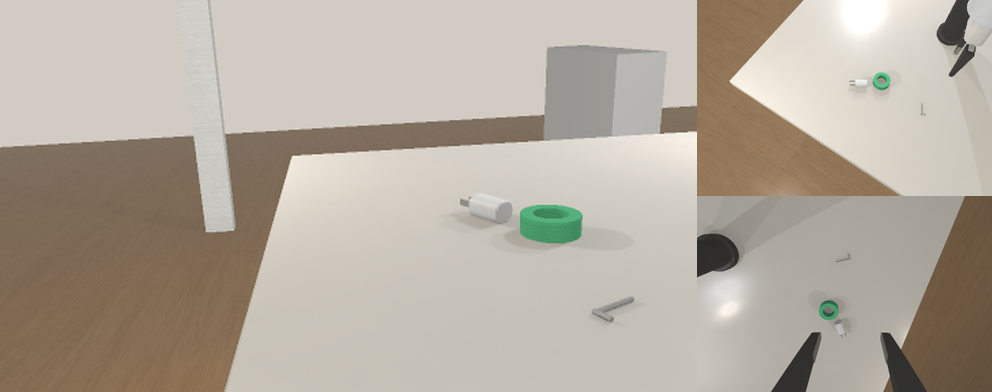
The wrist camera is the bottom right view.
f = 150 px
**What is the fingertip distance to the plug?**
From the fingertips, the distance to the plug comes to 32.7 cm.

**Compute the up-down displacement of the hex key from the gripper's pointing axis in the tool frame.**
The up/down offset of the hex key from the tool axis, in the gripper's frame, is 0.7 cm up.

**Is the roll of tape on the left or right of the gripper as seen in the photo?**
Relative to the end effector, the roll of tape falls on the left.

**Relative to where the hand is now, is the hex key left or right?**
Horizontally, the hex key is offset from the gripper to the left.

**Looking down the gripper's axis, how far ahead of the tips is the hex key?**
Only counting the approach direction, the hex key is forward of the fingertip plane by 28.0 cm.

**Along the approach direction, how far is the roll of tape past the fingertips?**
The along-axis distance from the fingertips to the roll of tape works out to 27.1 cm.

